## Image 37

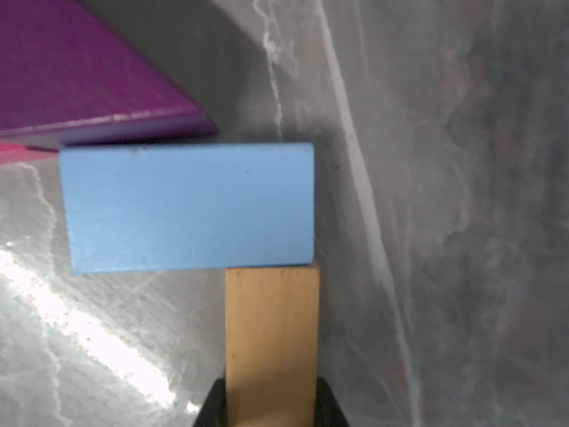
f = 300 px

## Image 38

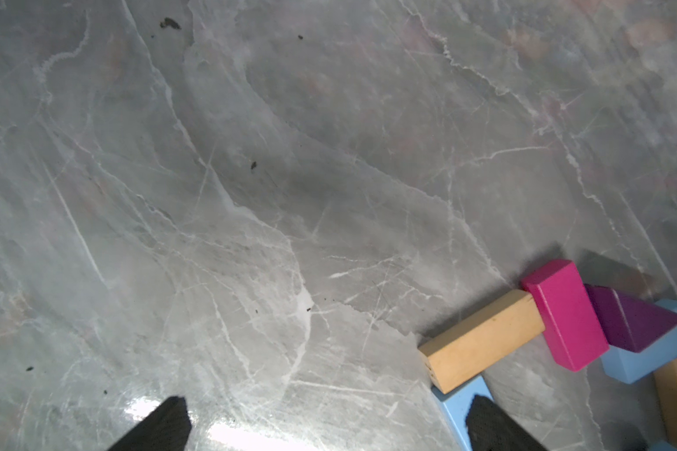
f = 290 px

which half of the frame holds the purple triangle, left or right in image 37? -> left
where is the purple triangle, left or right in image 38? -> right
